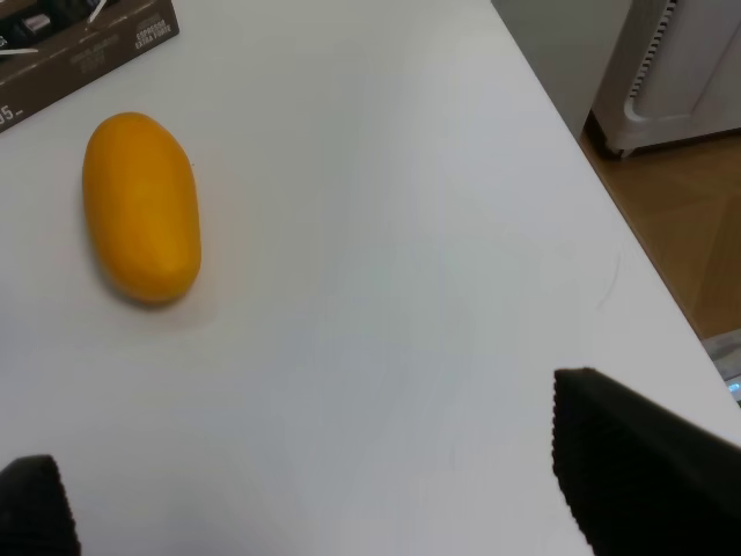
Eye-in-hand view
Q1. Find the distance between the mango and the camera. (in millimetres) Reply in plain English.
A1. In camera coordinates, the mango has a depth of 371 mm.

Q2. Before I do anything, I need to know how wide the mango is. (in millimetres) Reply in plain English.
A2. Width-wise, the mango comes in at 59 mm.

